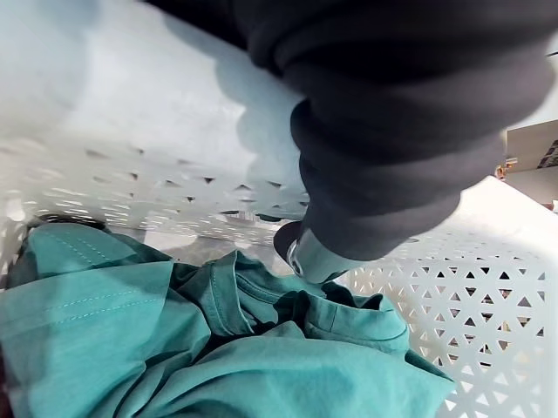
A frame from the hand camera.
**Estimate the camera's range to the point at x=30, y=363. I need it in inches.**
3.6 in

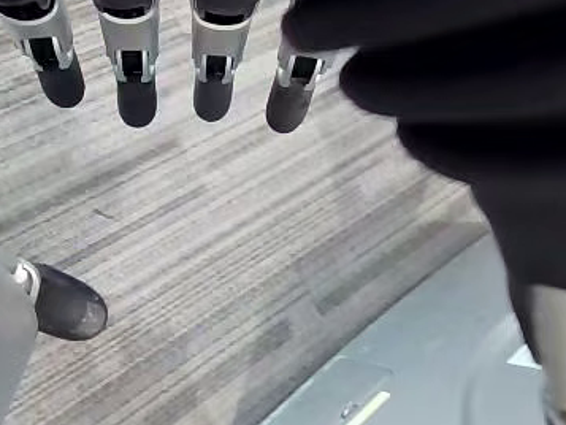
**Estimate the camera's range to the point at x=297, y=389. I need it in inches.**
25.4 in

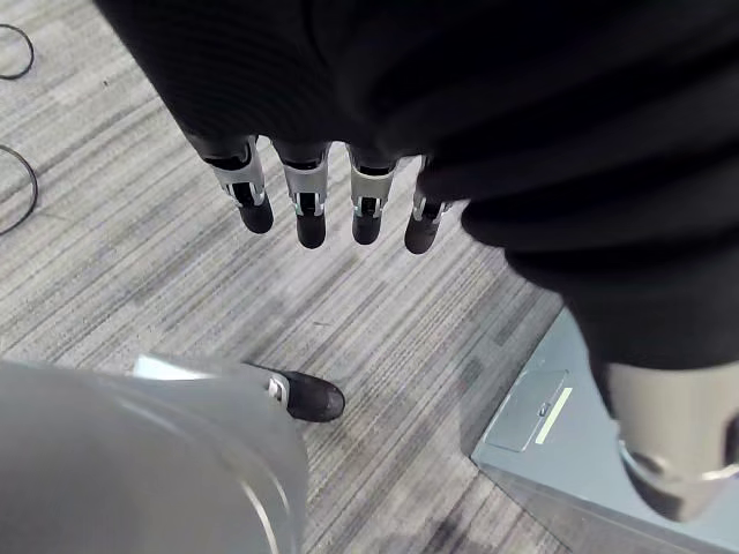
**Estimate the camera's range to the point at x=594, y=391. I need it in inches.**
17.7 in

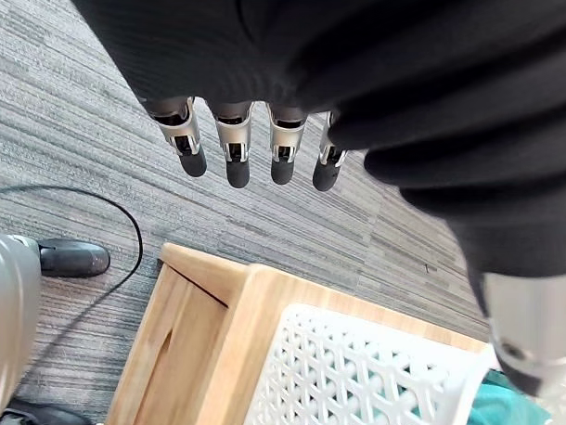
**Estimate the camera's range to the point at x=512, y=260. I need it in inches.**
2.5 in

